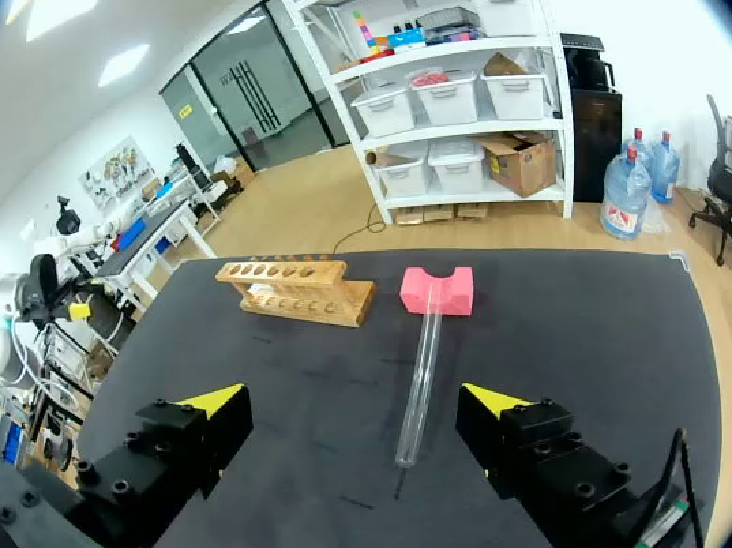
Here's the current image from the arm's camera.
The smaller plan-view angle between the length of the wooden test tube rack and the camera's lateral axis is 17°.
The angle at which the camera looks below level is 40°.
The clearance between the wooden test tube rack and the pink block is 5.2 cm.
